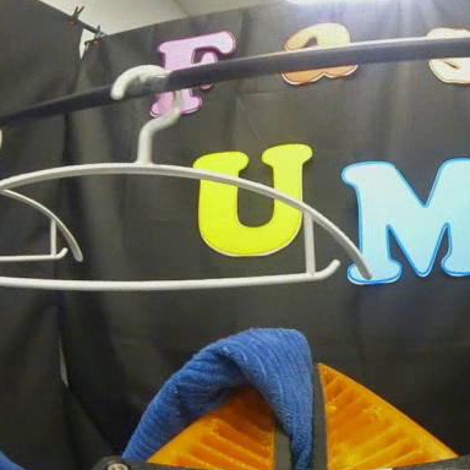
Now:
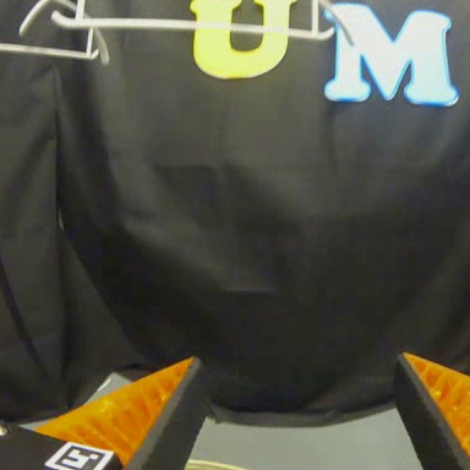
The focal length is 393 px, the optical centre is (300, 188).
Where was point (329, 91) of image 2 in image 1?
[354, 274]
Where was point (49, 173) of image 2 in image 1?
[52, 341]
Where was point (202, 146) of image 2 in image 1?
[212, 332]
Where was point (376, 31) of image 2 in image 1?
[403, 193]
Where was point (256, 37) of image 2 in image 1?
[265, 209]
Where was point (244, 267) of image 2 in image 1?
hidden
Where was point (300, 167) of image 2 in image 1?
[325, 358]
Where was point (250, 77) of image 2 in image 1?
[262, 256]
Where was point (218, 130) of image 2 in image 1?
[229, 315]
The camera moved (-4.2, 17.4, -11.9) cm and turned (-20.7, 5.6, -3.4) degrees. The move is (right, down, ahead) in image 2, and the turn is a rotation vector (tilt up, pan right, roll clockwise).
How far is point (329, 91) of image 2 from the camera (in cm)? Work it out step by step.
In image 1: (354, 274)
Lens distortion: too large to triangulate
Depth ≈ 96.8 cm
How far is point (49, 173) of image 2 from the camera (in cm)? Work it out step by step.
In image 1: (52, 341)
Lens distortion: too large to triangulate
Depth ≈ 102.3 cm
